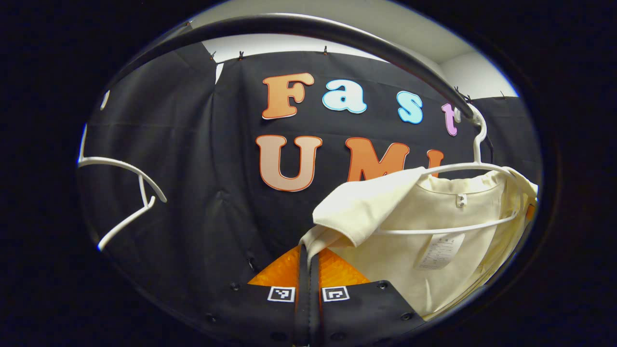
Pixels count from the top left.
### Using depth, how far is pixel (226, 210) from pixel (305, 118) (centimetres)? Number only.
77.6

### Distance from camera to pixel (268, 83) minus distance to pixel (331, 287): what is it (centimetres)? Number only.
71.5

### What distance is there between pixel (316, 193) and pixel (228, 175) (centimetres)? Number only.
55.0

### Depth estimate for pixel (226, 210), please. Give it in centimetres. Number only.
83.9

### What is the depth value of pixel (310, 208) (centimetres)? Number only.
87.1

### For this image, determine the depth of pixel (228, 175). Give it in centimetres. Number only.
85.6

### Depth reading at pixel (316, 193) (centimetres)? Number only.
84.6

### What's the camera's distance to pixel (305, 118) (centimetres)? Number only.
78.7

